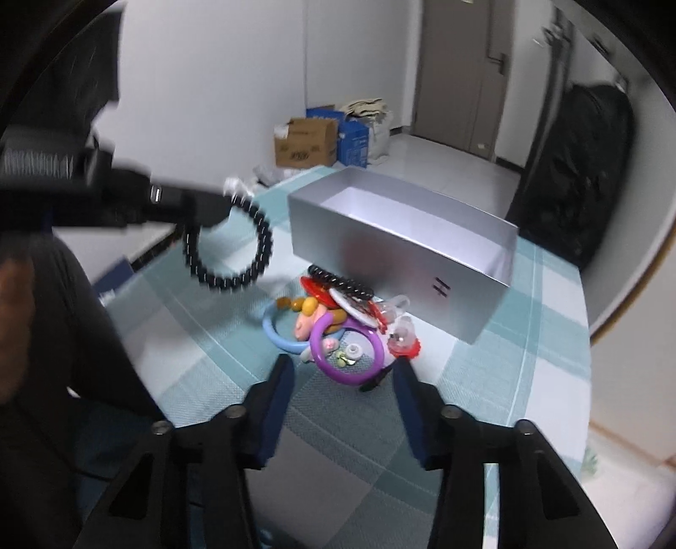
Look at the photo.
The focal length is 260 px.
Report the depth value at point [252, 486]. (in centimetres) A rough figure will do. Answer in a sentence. The range from the camera to point [252, 486] is 11 cm.
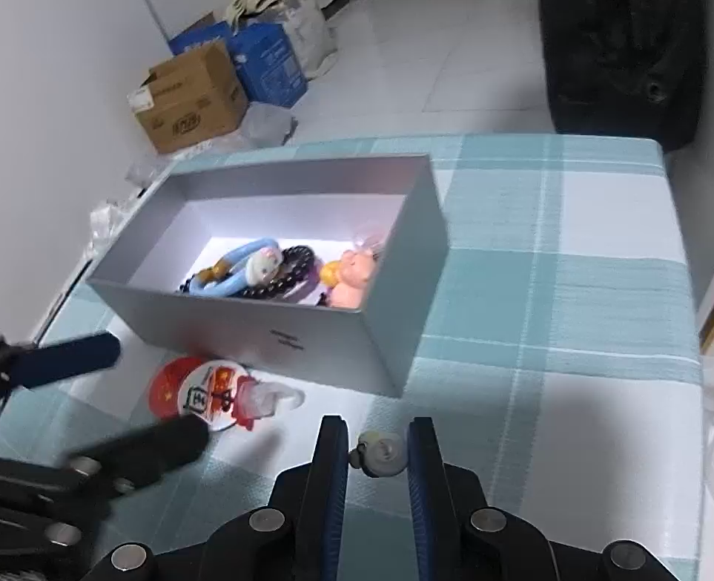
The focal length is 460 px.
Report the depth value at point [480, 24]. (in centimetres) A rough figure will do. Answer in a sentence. The range from the camera to point [480, 24] is 155 cm.
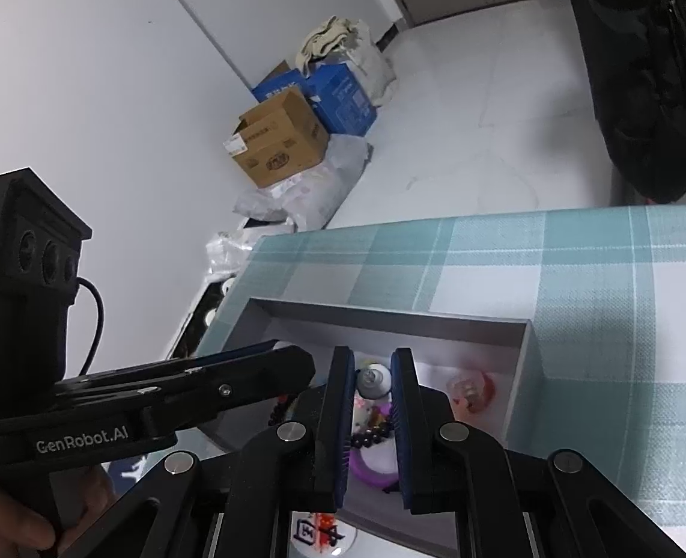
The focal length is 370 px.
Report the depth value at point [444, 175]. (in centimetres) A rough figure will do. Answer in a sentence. The range from the camera to point [444, 175] is 98 cm.
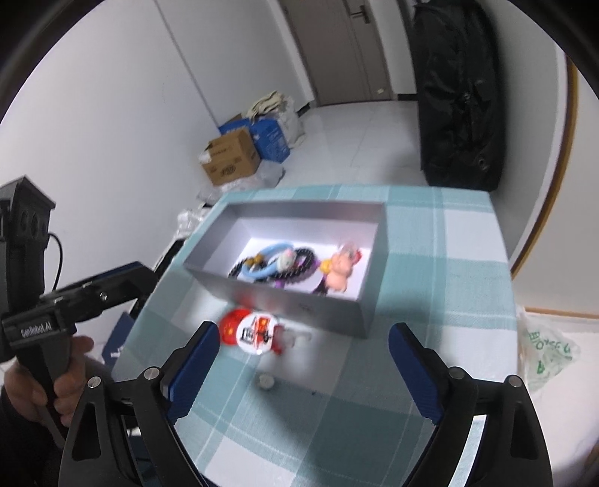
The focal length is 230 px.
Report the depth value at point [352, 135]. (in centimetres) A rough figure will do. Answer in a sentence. The range from the camera to point [352, 135] is 141 cm.
